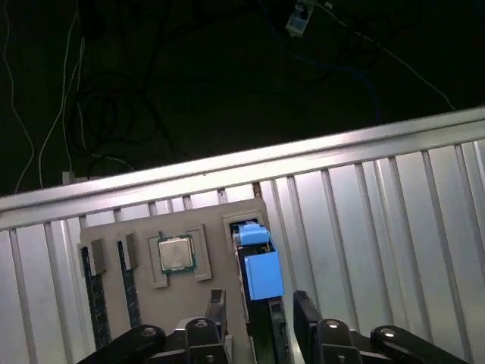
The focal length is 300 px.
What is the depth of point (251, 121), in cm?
119.3
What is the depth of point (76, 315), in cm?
33.1
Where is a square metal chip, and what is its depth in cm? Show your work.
Pixel: (176, 249)
Edges: (174, 237), (179, 272)
Apparent size = √((179 − 174)² + (272 − 237)²) = 35 px
Real size ≈ 3.7 cm
Depth = focal length × real size / apparent size = 300 × 3.7 / 35 = 31.7 cm
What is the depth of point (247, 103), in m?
1.20
